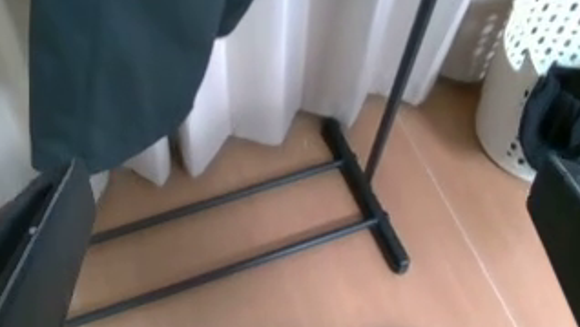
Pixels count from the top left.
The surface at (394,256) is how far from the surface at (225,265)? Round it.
The distance is about 1 ft.
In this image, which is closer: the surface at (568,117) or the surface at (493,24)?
The surface at (568,117) is the nearer one.
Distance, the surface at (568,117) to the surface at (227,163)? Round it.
My estimate is 2 ft.
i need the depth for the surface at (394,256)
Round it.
That's 4 ft.
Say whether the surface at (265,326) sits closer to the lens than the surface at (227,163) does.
Yep
